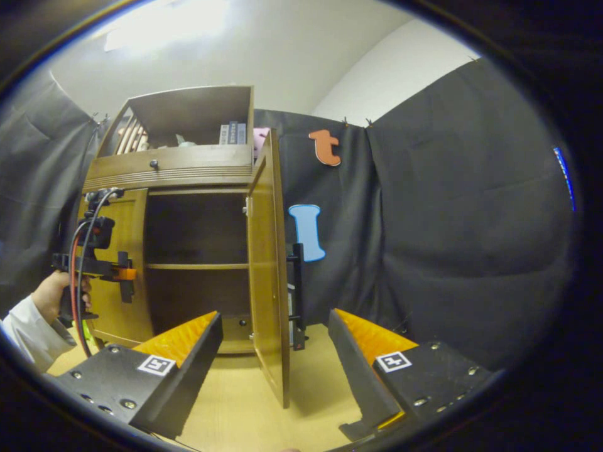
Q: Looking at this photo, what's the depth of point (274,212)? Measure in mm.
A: 237
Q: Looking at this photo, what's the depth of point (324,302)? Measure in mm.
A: 937
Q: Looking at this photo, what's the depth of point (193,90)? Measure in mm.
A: 581
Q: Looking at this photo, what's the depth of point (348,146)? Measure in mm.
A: 1166
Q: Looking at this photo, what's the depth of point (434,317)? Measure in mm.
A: 692
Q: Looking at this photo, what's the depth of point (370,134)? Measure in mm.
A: 1218
